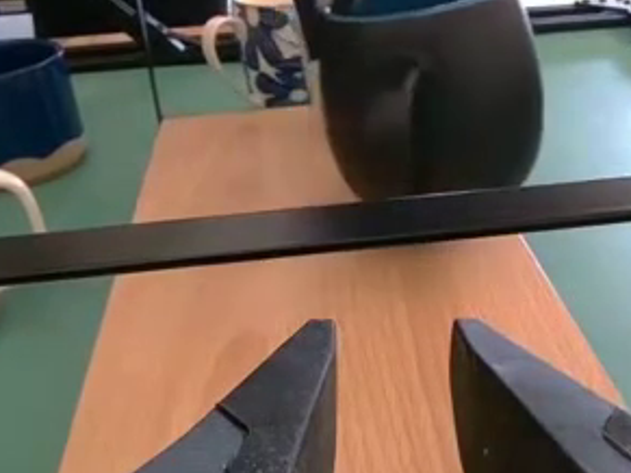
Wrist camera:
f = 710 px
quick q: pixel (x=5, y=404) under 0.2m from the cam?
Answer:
No
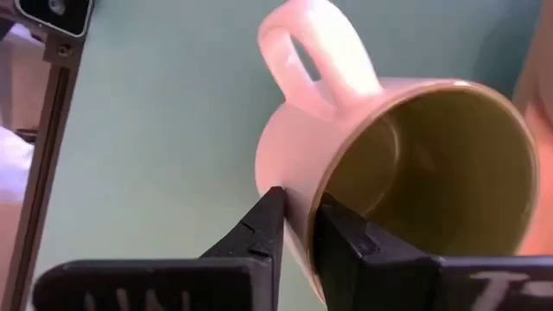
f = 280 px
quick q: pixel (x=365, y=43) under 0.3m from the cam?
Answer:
Yes
